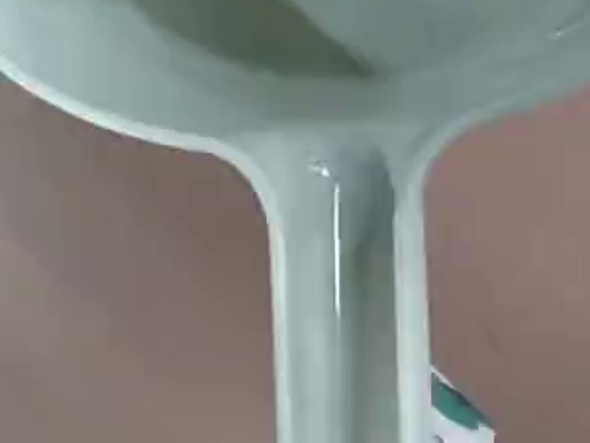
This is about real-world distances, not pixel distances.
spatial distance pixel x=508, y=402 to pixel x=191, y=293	19.9 cm
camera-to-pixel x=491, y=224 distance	41.6 cm
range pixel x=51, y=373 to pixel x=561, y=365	31.5 cm
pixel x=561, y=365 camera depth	40.9 cm
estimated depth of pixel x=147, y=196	47.9 cm
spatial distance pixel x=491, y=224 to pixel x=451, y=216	2.3 cm
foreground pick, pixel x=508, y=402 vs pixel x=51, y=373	pixel x=508, y=402
